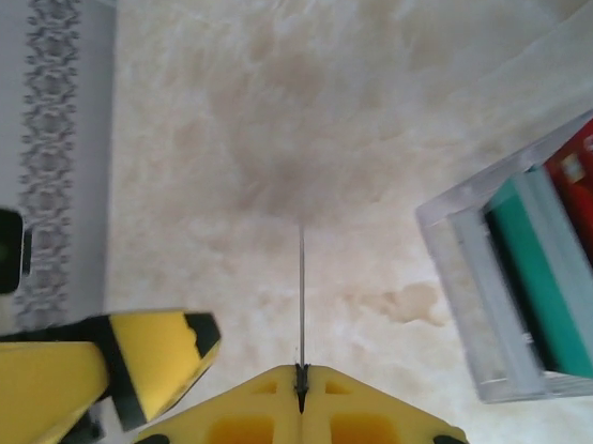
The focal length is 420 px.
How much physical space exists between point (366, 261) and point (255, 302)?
0.431 feet

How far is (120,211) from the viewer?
0.614 meters

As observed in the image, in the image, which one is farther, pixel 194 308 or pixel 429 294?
pixel 194 308

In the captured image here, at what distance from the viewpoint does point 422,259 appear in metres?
0.273

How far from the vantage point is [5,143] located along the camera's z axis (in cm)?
60.5

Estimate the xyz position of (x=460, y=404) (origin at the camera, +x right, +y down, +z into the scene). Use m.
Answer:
(0.100, 0.111, 0.250)

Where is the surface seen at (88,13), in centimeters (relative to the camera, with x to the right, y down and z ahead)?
(-33.8, -33.9, 68.7)

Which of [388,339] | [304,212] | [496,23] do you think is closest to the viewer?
[496,23]

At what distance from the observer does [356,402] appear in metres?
0.072

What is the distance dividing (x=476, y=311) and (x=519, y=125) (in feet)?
0.360

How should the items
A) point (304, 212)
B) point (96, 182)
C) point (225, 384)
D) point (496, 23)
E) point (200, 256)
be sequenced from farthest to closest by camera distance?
point (96, 182), point (200, 256), point (225, 384), point (304, 212), point (496, 23)

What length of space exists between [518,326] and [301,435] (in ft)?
0.498

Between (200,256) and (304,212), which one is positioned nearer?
(304,212)

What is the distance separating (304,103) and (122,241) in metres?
0.378

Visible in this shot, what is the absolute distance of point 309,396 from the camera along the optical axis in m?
0.075

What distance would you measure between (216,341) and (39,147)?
1.914 feet

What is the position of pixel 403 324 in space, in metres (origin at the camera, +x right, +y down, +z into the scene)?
(0.072, 0.069, 0.281)

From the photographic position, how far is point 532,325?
19.2cm

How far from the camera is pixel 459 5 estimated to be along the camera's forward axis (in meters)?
0.264

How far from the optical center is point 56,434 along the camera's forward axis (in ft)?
0.410

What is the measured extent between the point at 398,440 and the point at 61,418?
4.03 inches

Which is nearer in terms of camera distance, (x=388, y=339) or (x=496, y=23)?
(x=496, y=23)

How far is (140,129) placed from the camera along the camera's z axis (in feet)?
1.900
